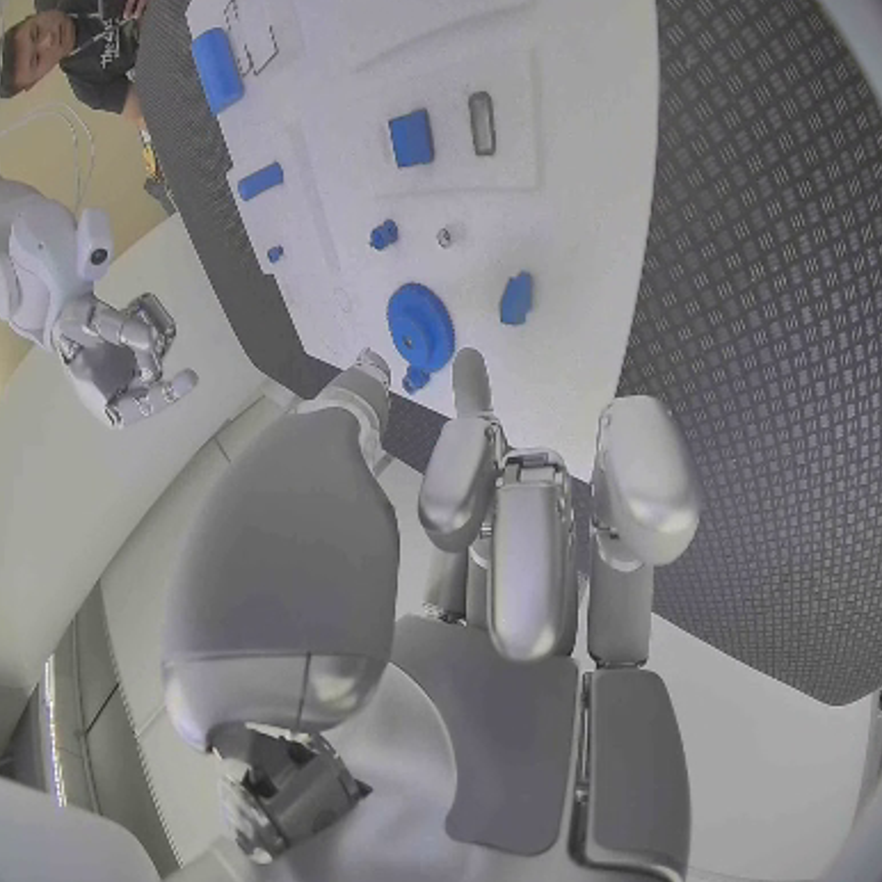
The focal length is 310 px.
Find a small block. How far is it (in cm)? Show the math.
Position in the image: (412, 135)
Edge pixels: (407, 114), (417, 166)
Size in pixels = √((417 - 407)² + (166 - 114)²) = 53 px
Physical size ≈ 2.2 cm
Distance from the camera = focal length × physical size / size in pixels = 310 × 2.2 / 53 = 12.9 cm
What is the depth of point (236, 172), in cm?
24.0
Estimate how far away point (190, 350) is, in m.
1.161
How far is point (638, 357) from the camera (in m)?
0.143
